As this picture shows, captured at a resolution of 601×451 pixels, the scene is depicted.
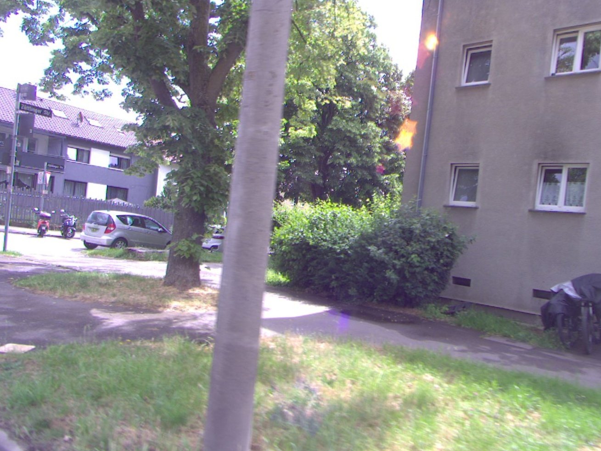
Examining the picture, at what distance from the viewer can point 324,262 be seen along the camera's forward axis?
9949 millimetres

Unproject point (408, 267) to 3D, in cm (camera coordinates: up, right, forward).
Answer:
(-77, 208, 855)

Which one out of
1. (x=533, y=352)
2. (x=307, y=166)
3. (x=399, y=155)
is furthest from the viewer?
(x=399, y=155)

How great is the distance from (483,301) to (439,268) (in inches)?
74.7

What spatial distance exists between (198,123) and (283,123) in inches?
217

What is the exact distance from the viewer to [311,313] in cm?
786

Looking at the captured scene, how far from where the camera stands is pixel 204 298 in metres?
7.61

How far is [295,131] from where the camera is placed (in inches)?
459

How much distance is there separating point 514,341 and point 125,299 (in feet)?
20.2

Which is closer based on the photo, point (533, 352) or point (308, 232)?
point (533, 352)

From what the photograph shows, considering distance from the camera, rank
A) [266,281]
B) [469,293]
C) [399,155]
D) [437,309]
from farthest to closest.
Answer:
[399,155] → [469,293] → [437,309] → [266,281]

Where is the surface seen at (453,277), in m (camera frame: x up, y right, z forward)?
(-1.19, 3.64, 10.40)

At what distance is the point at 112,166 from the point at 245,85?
47.6 metres

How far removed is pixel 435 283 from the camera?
8.98 m

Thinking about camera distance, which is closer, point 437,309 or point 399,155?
point 437,309

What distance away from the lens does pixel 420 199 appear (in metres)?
11.0

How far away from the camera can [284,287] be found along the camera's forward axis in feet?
38.0

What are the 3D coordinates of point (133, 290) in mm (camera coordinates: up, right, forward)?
(-1038, -2709, 7809)

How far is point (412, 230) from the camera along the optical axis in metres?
8.83

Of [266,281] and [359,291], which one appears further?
[359,291]

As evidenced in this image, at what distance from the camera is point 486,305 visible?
9735mm

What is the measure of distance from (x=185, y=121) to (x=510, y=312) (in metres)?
7.51

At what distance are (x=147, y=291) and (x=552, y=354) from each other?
6.49m
